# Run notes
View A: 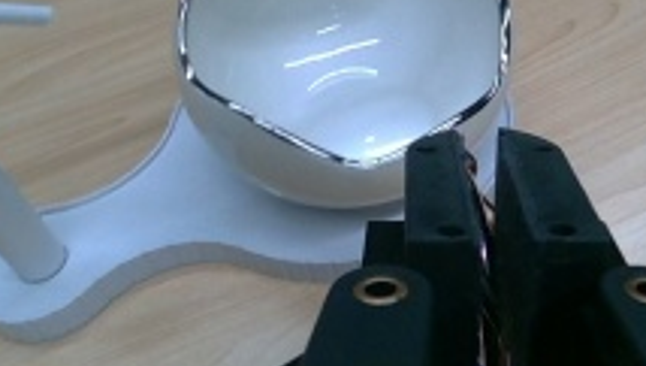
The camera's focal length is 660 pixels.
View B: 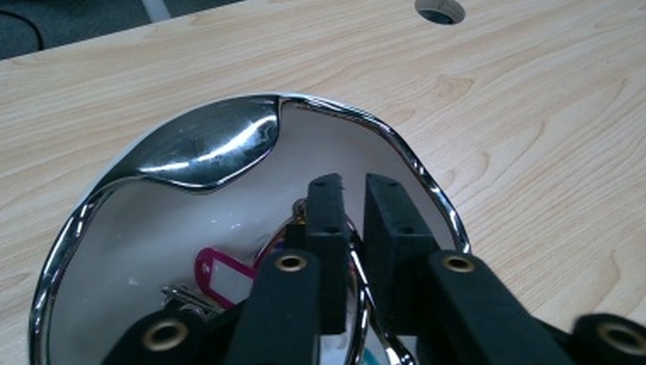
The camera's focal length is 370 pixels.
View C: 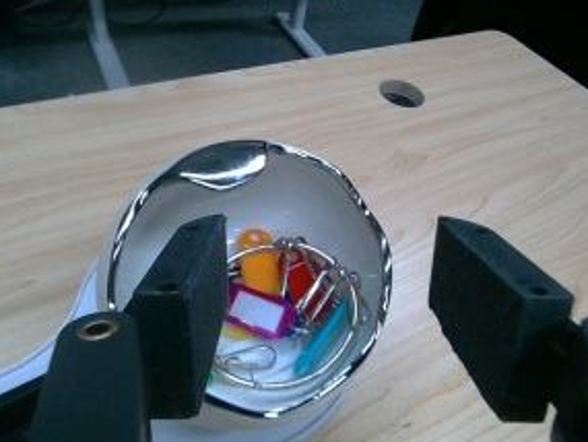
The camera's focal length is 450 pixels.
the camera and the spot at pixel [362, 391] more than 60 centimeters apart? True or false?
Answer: false
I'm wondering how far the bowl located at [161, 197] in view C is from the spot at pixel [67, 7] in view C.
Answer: Looks like 187.0 centimeters.
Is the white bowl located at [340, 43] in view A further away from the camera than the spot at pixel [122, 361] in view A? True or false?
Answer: true
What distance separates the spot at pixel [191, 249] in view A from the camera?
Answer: Close to 29.3 centimeters.
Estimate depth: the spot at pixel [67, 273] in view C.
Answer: The camera is 27.7 centimeters from the spot at pixel [67, 273] in view C.
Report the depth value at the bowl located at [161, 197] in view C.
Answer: Maybe 19.7 centimeters.
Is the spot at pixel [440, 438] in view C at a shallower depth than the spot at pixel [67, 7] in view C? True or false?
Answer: true
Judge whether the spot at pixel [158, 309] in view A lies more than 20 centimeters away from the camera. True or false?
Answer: true
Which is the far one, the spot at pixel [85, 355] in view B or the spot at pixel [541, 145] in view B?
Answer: Probably the spot at pixel [541, 145] in view B.
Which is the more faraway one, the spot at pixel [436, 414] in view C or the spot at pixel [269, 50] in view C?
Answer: The more distant is the spot at pixel [269, 50] in view C.
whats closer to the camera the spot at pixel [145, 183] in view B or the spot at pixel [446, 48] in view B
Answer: The spot at pixel [145, 183] in view B.
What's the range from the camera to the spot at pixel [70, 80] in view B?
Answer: I'd estimate 26.0 centimeters.
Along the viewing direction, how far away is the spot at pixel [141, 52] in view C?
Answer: Depth: 157.5 centimeters.
